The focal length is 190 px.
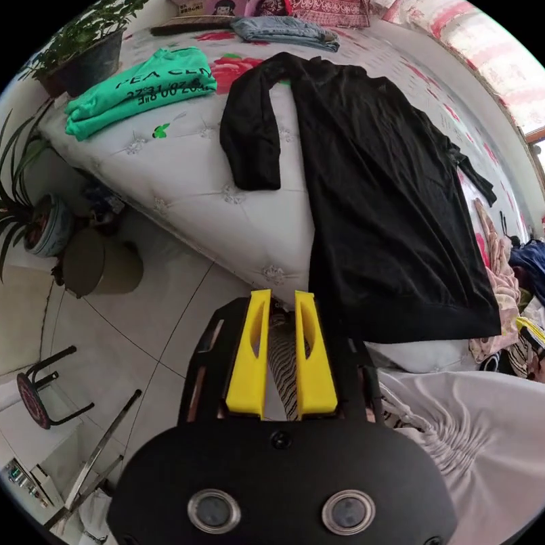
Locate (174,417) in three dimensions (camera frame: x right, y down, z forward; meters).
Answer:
(-0.670, 0.920, 0.916)

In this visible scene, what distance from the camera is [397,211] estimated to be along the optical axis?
1.003ft

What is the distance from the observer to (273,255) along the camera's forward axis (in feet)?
0.854

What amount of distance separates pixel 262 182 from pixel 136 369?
51.54 inches

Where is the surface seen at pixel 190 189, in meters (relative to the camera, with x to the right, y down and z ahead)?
(-0.118, -0.120, 0.249)

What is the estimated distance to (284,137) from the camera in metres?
0.290

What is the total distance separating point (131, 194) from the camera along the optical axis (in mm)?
274

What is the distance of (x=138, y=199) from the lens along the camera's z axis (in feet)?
0.903

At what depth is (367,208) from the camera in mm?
287

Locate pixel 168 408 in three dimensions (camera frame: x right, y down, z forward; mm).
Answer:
(-694, 850, 920)

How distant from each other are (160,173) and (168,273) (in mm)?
919

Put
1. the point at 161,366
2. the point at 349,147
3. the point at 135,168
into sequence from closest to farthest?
the point at 135,168 → the point at 349,147 → the point at 161,366

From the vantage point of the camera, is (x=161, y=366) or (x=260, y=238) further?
(x=161, y=366)

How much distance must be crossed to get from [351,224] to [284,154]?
15.8 cm

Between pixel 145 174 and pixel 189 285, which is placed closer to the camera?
pixel 145 174

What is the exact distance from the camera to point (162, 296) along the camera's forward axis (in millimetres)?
1014

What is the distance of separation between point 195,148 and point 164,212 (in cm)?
11.1

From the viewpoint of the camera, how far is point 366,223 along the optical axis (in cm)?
28.3

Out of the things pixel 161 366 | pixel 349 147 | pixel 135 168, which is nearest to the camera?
pixel 135 168

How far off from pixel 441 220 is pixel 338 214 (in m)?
0.290

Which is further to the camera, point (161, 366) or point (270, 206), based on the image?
point (161, 366)

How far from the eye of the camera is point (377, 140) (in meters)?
0.322

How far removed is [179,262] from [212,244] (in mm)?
902
